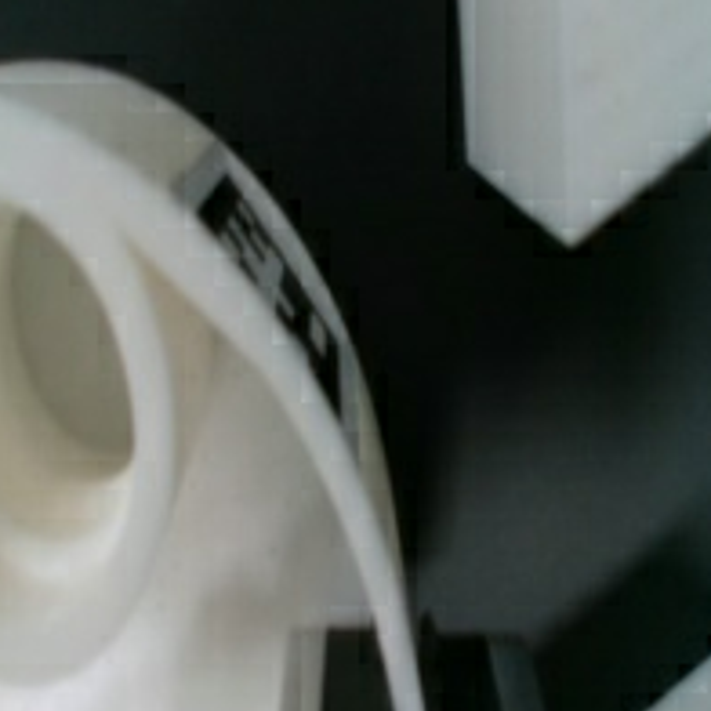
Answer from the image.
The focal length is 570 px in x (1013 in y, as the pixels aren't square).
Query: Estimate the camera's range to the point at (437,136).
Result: ~8.5 cm
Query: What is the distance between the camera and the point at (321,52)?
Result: ~8.2 cm
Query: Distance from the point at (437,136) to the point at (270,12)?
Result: ~2.6 cm
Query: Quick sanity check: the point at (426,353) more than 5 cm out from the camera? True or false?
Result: True
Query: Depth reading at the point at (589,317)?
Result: ~9.2 cm
